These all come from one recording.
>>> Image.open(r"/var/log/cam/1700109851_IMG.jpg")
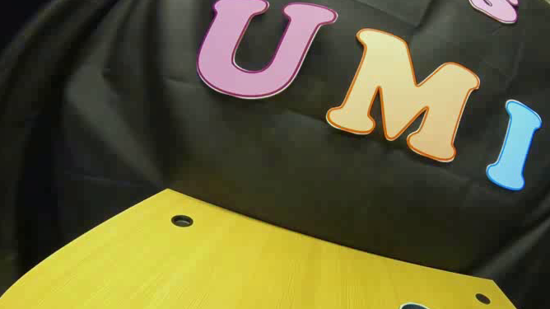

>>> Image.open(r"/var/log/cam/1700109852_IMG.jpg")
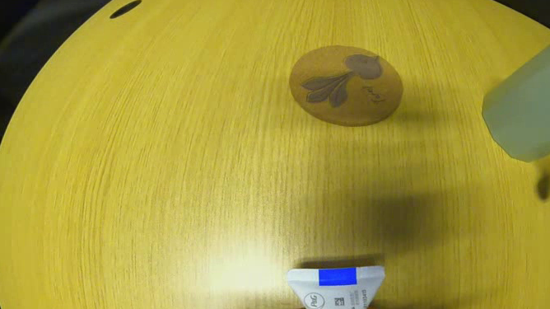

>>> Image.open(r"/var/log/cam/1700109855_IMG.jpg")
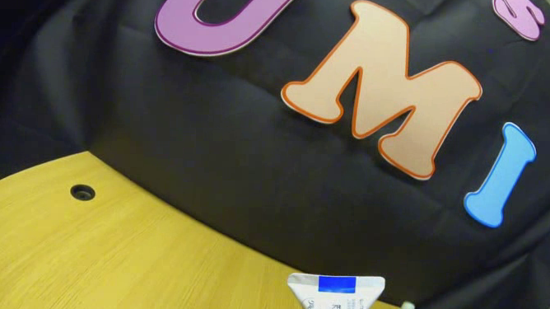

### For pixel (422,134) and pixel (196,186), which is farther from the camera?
Pixel (196,186).

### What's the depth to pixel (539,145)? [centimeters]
39.2 cm.

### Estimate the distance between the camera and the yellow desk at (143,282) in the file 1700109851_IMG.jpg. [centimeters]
34.6 cm.

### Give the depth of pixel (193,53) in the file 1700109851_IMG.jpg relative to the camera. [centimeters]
60.2 cm.

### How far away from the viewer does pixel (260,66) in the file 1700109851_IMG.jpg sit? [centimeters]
58.0 cm.

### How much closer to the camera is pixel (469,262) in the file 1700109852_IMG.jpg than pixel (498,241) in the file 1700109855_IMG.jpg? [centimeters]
32.0 cm.

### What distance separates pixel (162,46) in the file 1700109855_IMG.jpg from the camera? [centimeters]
44.5 cm.

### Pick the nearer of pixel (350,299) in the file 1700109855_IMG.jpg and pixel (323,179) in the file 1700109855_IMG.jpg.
Pixel (350,299) in the file 1700109855_IMG.jpg.

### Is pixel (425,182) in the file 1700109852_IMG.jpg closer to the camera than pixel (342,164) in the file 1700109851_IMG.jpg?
Yes.

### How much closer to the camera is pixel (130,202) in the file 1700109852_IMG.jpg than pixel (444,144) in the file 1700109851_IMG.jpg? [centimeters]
37.4 cm.

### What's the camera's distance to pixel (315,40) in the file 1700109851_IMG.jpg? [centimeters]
55.0 cm.

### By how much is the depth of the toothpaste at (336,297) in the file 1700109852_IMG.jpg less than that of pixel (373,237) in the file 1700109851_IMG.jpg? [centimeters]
51.6 cm.

